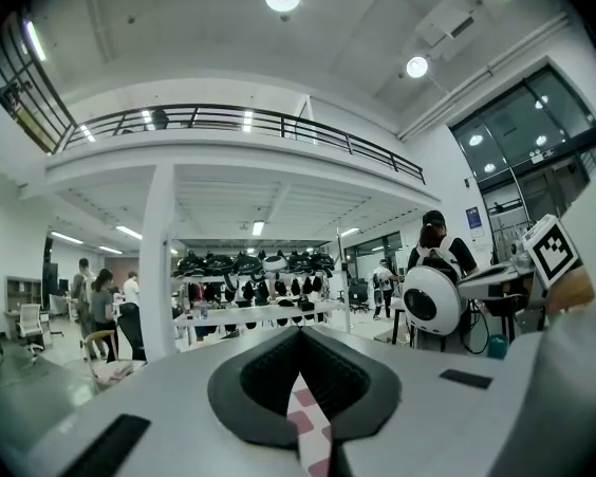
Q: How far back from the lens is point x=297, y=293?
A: 2.24m.
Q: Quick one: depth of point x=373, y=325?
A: 3.53m.
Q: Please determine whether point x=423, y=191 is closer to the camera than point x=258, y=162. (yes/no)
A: No.
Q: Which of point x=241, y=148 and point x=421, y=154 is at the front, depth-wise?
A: Point x=241, y=148.
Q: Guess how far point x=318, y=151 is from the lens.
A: 1.97m.
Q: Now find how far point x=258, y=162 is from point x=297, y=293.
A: 1.81m.
